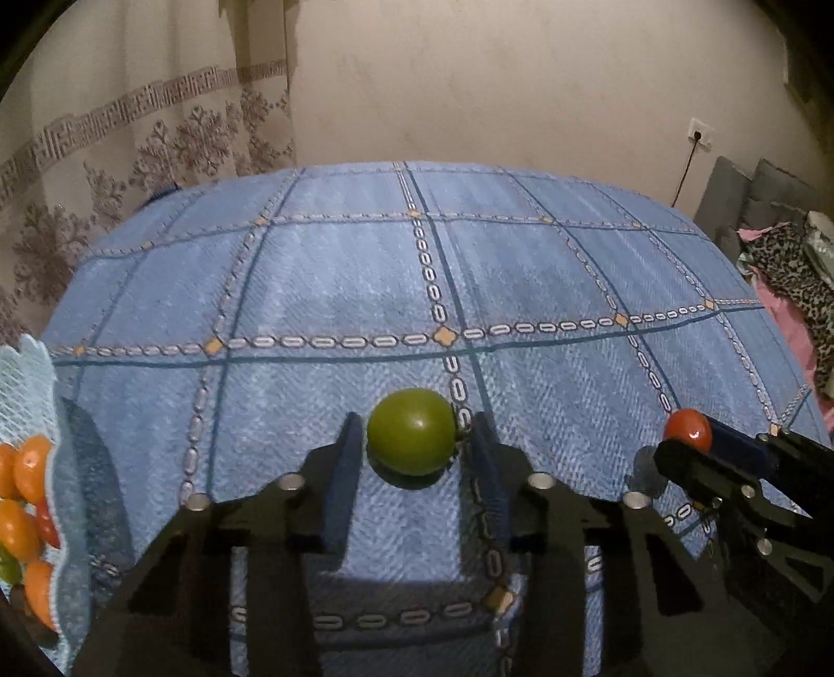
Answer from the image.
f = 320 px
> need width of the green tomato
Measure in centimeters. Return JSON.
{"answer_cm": 3.4}
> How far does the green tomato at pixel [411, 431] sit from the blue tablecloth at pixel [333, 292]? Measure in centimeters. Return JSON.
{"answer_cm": 10.8}
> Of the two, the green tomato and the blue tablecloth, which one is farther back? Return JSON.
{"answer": "blue tablecloth"}
